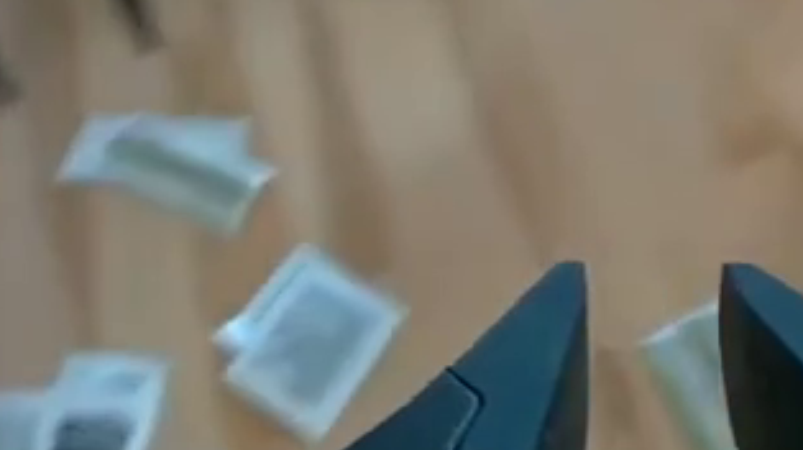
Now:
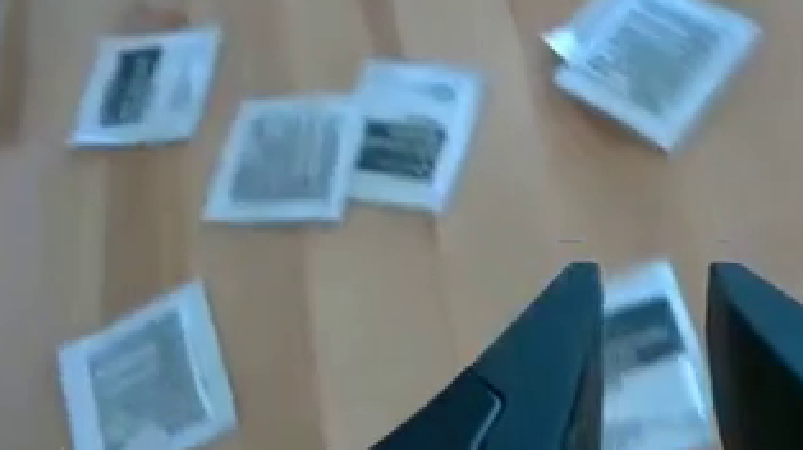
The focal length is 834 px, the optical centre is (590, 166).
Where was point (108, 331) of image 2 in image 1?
out of view
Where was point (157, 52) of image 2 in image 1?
out of view
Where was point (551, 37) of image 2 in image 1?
[227, 324]
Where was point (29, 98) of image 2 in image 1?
out of view
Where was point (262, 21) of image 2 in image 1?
out of view
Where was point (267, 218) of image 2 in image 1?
out of view
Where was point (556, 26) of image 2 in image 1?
[234, 311]
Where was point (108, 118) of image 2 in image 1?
out of view
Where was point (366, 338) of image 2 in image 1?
out of view
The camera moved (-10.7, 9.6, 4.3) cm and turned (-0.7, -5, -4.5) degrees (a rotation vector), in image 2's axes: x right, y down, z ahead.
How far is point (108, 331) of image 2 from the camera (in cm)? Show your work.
Same point in image 1: out of view, so can't triangulate
Depth by eye ≈ 28.3 cm
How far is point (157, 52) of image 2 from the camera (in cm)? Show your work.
Same point in image 1: out of view, so can't triangulate
Depth by eye ≈ 34.0 cm
